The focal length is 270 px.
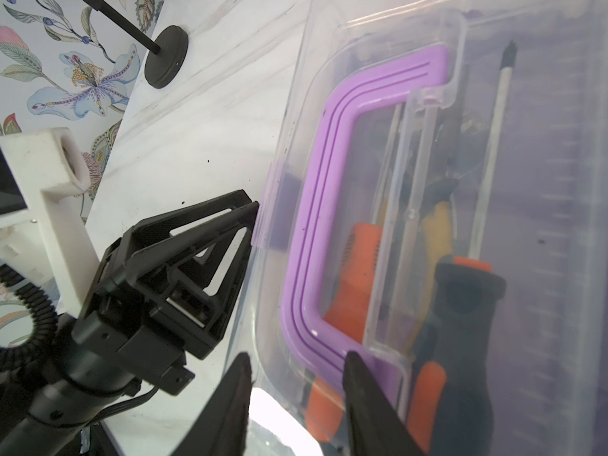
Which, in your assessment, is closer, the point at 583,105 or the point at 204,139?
the point at 583,105

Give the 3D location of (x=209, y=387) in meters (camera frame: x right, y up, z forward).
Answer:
(-0.102, -0.160, 0.291)

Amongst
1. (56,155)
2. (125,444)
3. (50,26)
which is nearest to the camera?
(56,155)

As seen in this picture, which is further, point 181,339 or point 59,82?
point 59,82

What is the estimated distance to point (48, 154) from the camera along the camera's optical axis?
126 millimetres

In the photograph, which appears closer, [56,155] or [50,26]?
[56,155]

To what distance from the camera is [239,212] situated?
163 mm

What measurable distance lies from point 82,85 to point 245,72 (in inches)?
16.39

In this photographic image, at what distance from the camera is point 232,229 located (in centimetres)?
16.1

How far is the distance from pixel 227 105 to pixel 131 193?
242 millimetres

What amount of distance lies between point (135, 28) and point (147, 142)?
0.576 feet

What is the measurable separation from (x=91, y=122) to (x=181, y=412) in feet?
1.88

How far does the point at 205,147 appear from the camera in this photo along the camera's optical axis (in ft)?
1.23

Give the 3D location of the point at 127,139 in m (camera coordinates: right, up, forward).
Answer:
(-0.348, 0.165, 0.511)

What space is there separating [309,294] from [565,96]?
10.8 centimetres

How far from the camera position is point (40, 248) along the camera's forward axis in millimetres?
141

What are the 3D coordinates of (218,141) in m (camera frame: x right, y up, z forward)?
(-0.118, 0.112, 0.363)

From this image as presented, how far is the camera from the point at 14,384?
0.15 metres

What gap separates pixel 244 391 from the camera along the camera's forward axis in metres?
0.08

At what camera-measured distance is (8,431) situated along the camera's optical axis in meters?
0.14

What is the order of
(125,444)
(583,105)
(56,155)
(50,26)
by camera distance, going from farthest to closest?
(50,26)
(125,444)
(56,155)
(583,105)

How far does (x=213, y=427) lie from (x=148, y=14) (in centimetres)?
79.7

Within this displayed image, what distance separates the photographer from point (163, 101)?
0.47 meters
